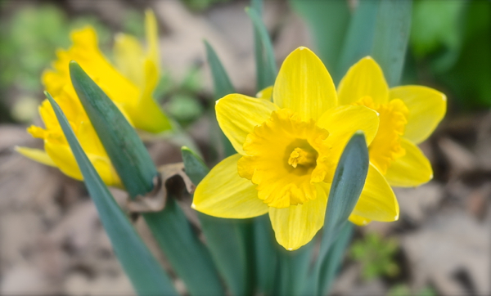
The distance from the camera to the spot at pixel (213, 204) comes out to 23.0 cm.
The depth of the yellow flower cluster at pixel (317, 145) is 22.1 cm.
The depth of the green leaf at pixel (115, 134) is 23.6 cm.
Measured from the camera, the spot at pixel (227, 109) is 22.5 cm away.
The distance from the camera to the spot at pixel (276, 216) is 23.0 cm.
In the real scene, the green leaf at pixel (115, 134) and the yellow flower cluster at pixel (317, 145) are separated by 8.5 cm, point to point.
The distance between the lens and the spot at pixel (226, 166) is 23.3 cm.
